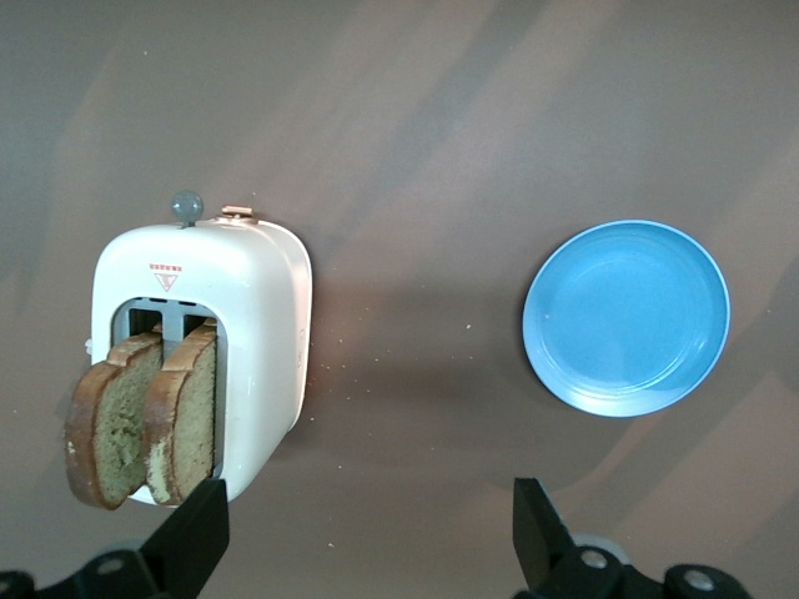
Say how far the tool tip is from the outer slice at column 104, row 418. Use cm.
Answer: 22.9 cm.
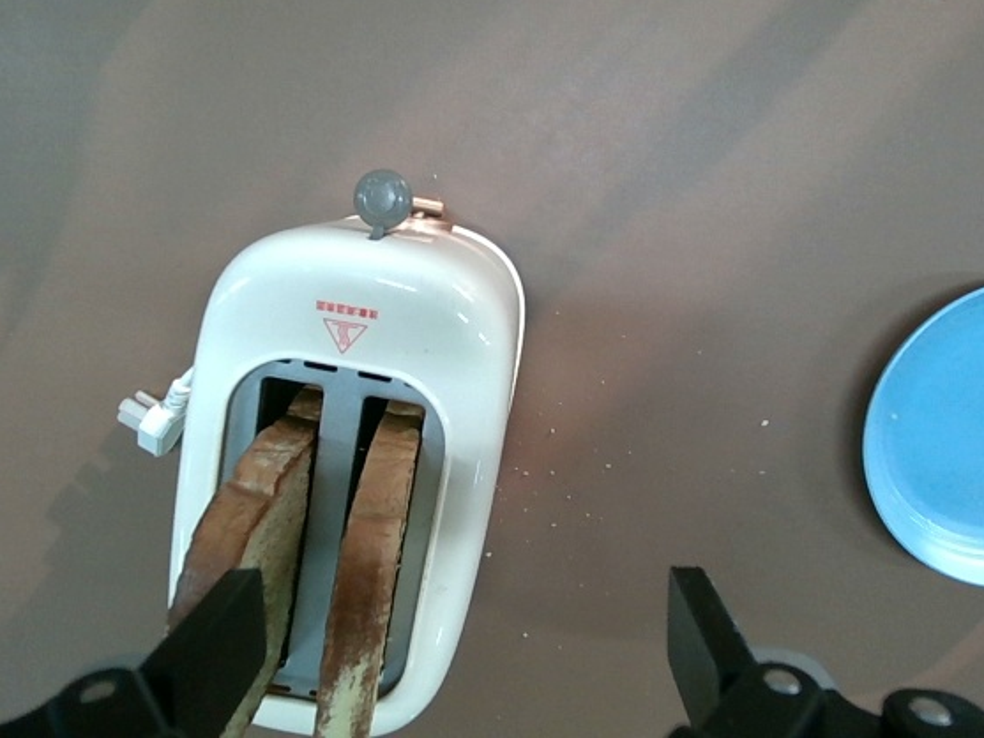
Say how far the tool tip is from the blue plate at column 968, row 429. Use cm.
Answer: 40.2 cm.
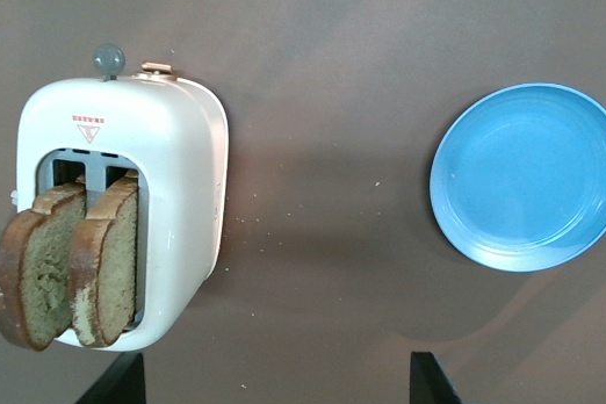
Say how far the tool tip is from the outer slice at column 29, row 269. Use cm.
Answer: 21.5 cm.
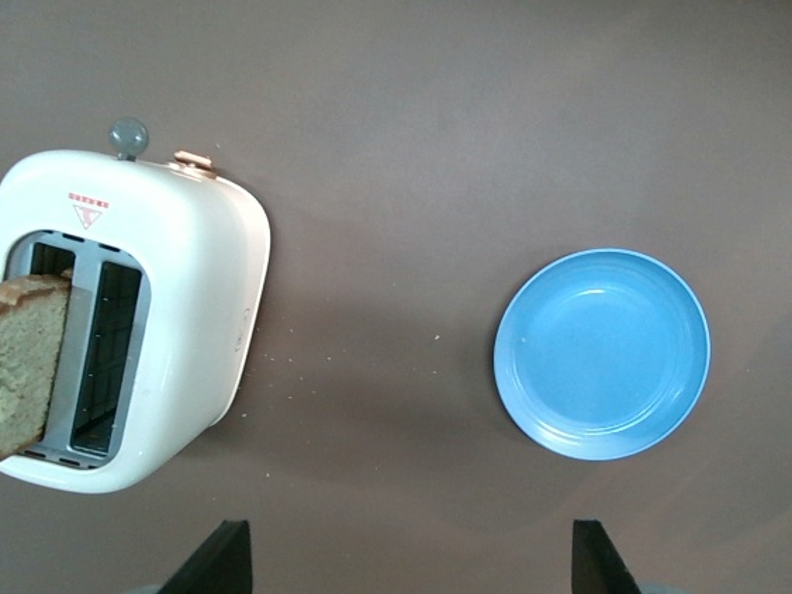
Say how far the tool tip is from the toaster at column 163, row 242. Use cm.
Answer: 26.3 cm.
